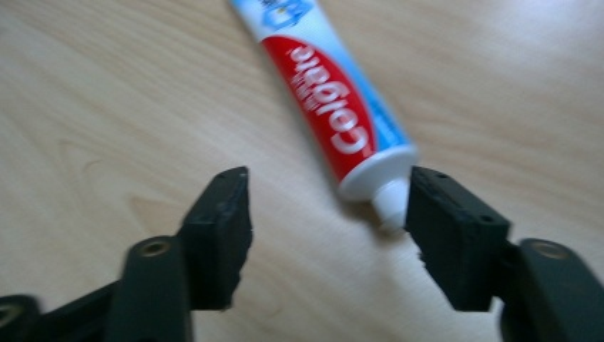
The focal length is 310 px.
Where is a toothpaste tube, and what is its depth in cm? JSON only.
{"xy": [369, 151], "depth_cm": 12.6}
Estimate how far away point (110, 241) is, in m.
0.164
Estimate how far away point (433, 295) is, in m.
0.135
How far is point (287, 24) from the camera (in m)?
0.176
